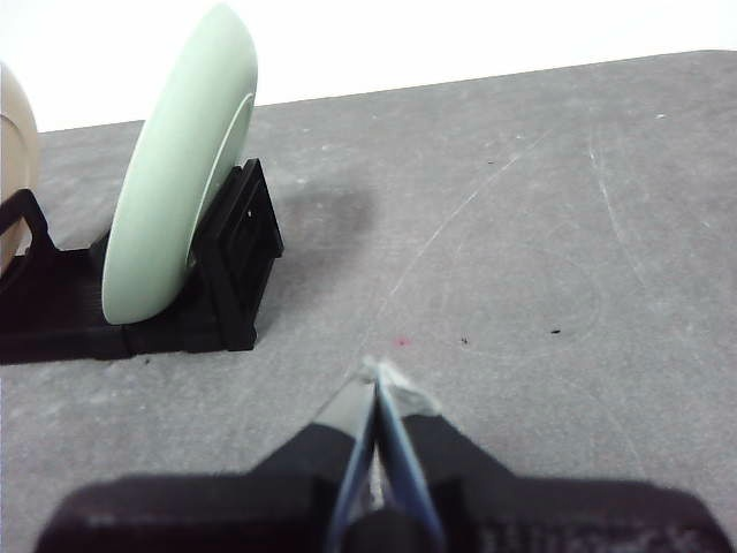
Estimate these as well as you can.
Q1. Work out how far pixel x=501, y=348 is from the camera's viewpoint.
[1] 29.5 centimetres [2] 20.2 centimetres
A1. 1

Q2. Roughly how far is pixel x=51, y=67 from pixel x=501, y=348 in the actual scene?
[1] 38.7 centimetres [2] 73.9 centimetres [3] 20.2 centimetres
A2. 2

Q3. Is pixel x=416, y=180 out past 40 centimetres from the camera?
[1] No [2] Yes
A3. 2

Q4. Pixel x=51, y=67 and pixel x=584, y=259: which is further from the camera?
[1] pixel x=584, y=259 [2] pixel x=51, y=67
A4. 2

